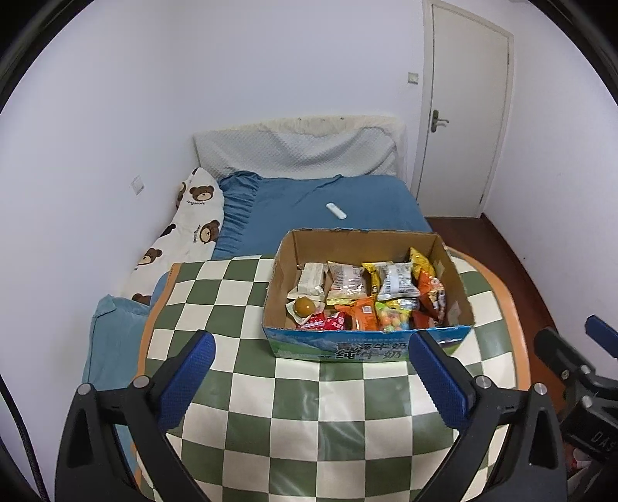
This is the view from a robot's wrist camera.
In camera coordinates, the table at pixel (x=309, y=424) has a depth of 0.3 meters.
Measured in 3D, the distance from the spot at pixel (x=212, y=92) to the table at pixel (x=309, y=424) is 1.8 meters.
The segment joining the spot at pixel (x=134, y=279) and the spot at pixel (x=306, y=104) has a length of 1.5 meters.
